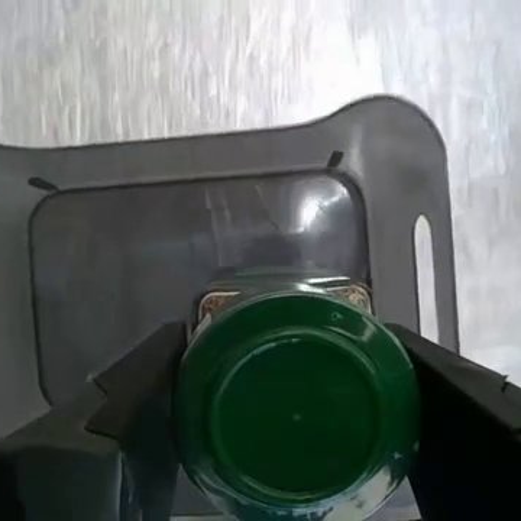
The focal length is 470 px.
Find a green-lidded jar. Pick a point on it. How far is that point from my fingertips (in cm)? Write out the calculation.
Where the fingertips would meet: pixel (285, 342), depth ≈ 10.9 cm
Green-lidded jar: pixel (297, 392), depth ≈ 7.5 cm
Ahead = object depth - fingertip depth = 7.5 - 10.9 = -3.4 cm
Right of the fingertips ≈ -0.1 cm
Down from the fingertips ≈ 0.2 cm
Distance = sqrt(ahead^2 + right^2 + down^2) = sqrt((-3.4)^2 + (-0.1)^2 + 0.2^2) = 3.4 cm
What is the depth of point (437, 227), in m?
0.235
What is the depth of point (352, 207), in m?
0.236
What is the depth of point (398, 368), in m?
0.079
